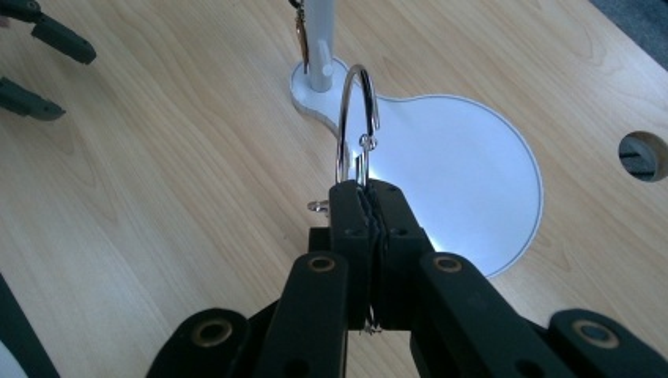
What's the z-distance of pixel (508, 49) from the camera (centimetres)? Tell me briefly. Roughly 33.8cm.
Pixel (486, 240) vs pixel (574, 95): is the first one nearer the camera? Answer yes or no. Yes.
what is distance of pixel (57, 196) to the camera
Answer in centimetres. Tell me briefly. Roughly 30.4cm.
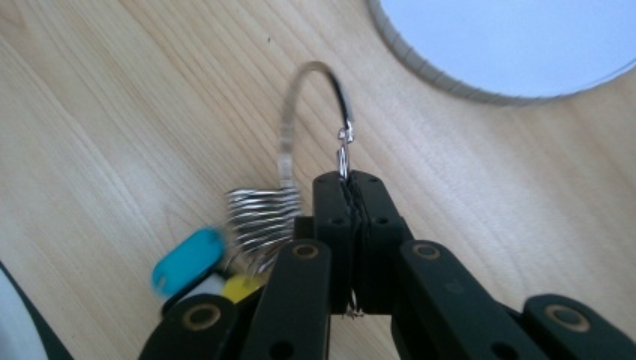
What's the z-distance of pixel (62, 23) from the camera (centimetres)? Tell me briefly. Roughly 19.3cm.
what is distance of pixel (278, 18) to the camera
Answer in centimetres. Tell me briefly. Roughly 18.5cm.
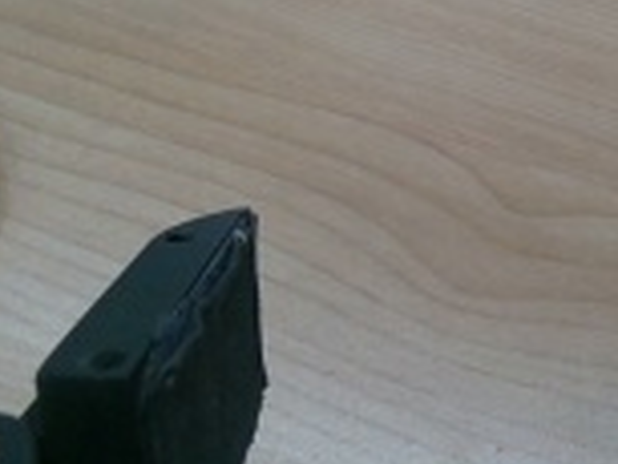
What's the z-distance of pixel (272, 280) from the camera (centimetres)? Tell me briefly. Roughly 19.4cm.
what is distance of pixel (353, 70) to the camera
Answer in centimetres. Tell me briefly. Roughly 23.1cm.
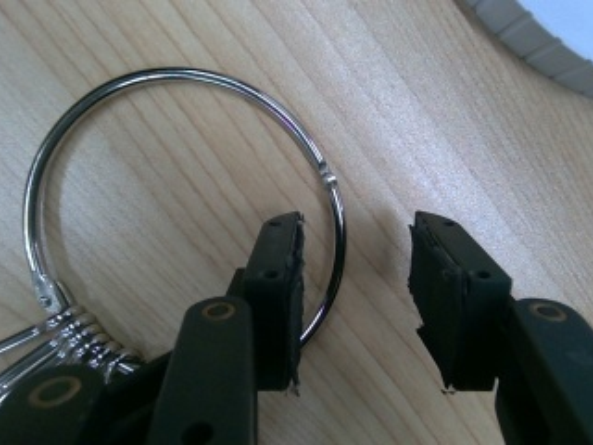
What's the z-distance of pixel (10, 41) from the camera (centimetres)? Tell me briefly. Roughly 11.1cm.
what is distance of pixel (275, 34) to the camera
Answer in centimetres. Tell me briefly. Roughly 11.0cm.
